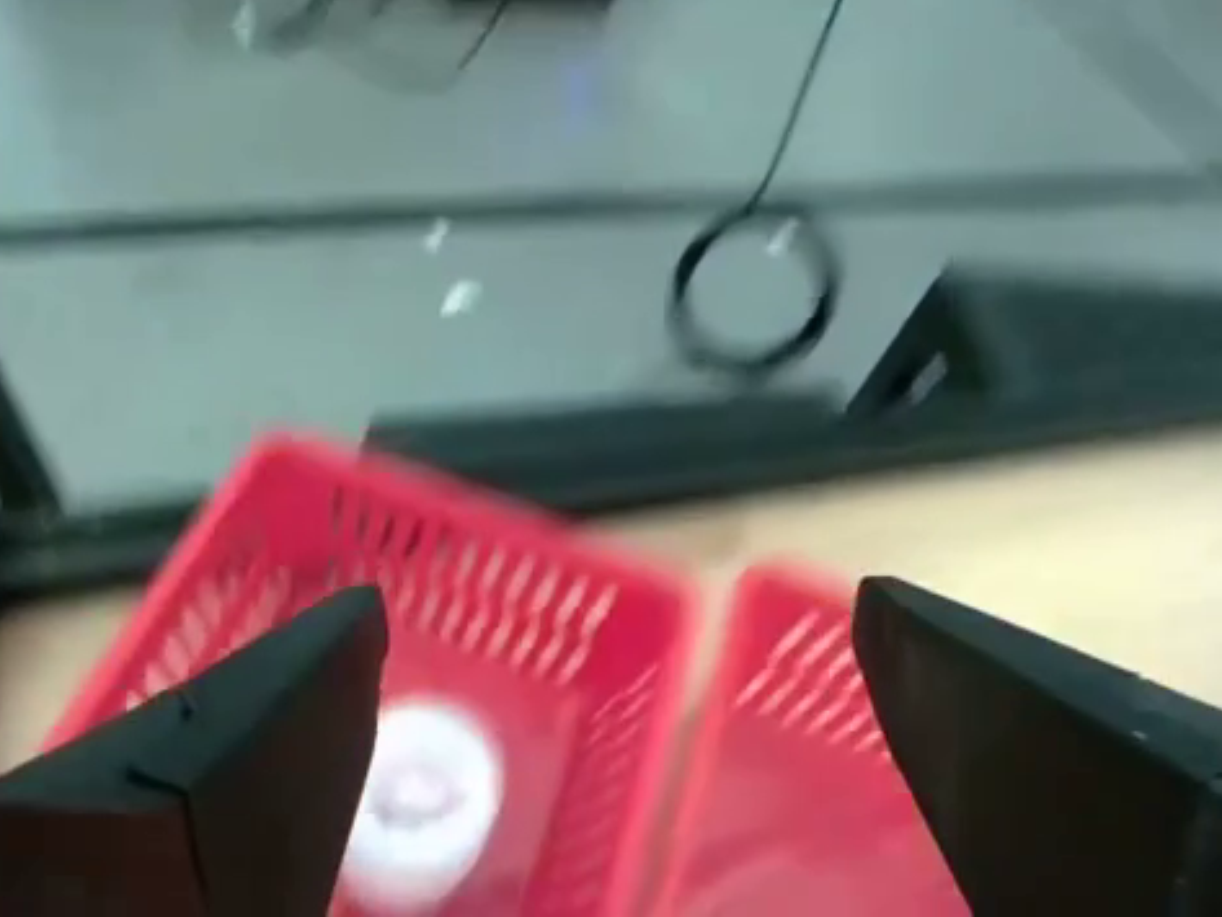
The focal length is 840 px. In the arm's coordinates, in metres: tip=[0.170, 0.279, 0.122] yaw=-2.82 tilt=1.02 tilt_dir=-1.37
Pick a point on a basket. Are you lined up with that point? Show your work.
Basket: pixel (543, 628)
Where the gripper would land if lowered straight down: (496, 843)
Error right in the image ≈ 0.007 m
Error up in the image ≈ 0.046 m
Image right, in the arm's axes = (cos(yaw), sin(yaw)) = (cos(-2.82), sin(-2.82)) = (-0.949, -0.316)
Image up, in the arm's axes = (-sin(yaw), cos(yaw)) = (0.316, -0.949)
Move = error right × image right + error up × image up = 0.007 × (-0.949, -0.316) + 0.046 × (0.316, -0.949) = (0.008, -0.046) m
Goal = tip + move = (0.170, 0.279) + (0.008, -0.046) = (0.178, 0.233) m
Distance to move = √(0.008² + (-0.046)²) = 0.047 m
Lined up (within 0.02 m)? 0.047 ≥ 0.02, so no
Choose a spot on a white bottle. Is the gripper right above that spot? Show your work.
White bottle: pixel (427, 812)
Where the gripper would land if lowered straight down: (496, 843)
Error right in the image ≈ -0.021 m
Error up in the image ≈ -0.008 m, after correcting for the viewing angle (in raw pixels, the point is above the landing spot)
Image right, in the arm's axes = (cos(yaw), sin(yaw)) = (cos(-2.82), sin(-2.82)) = (-0.949, -0.316)
Image up, in the arm's axes = (-sin(yaw), cos(yaw)) = (0.316, -0.949)
Move = error right × image right + error up × image up = -0.021 × (-0.949, -0.316) + (-0.008) × (0.316, -0.949) = (0.017, 0.014) m
Goal = tip + move = (0.170, 0.279) + (0.017, 0.014) = (0.187, 0.293) m
Distance to move = √(0.017² + 0.014²) = 0.022 m
Lined up (within 0.02 m)? 0.022 ≥ 0.02, so no
